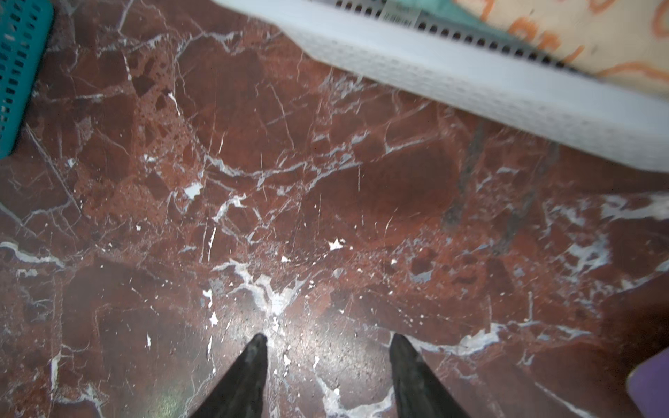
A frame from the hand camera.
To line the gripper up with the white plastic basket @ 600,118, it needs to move 0.103 m to the right.
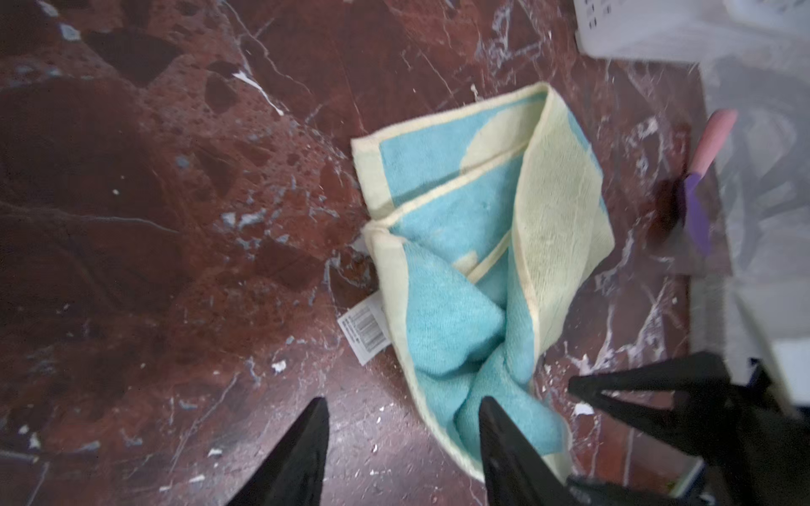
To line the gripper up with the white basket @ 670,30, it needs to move 0.216 m to the right.
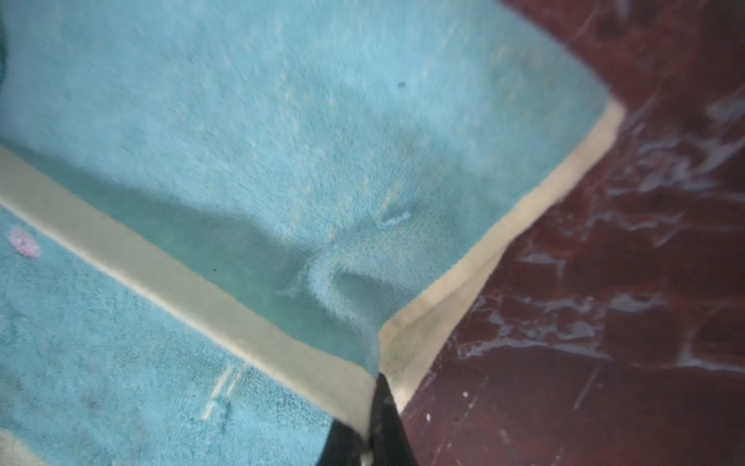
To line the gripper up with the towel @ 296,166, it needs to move 0.023 m to the left.
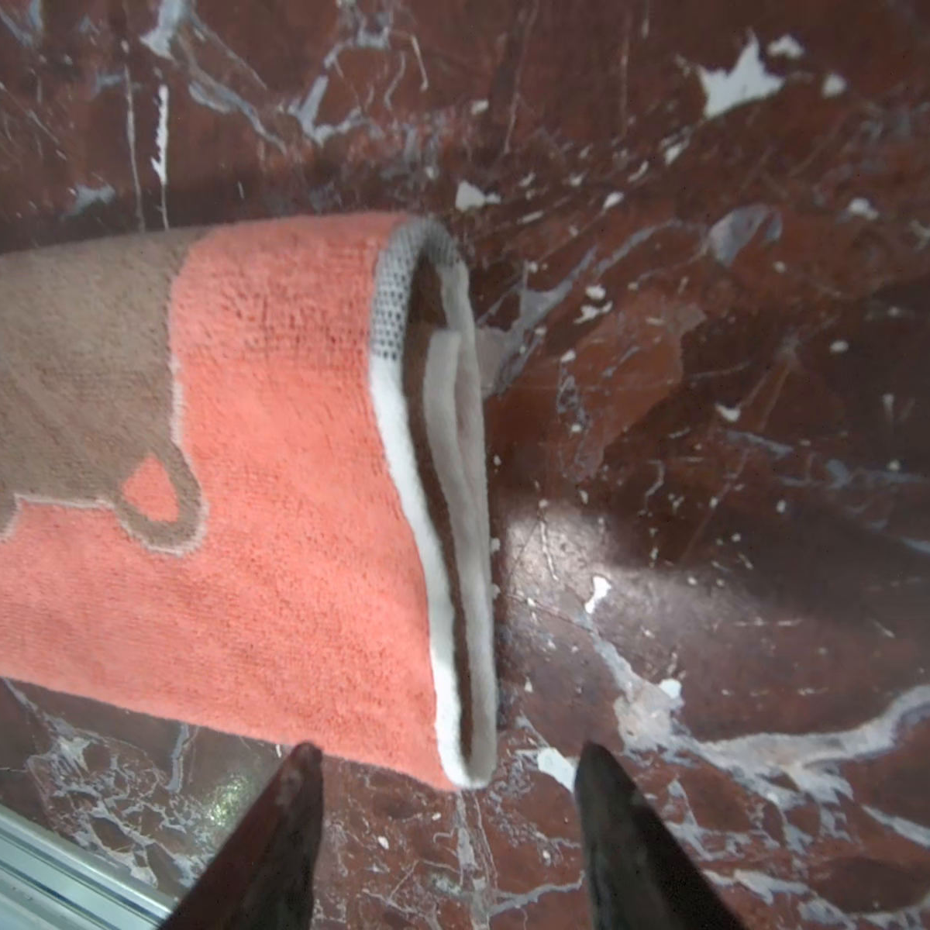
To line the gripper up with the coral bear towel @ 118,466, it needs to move 0.083 m to the left.
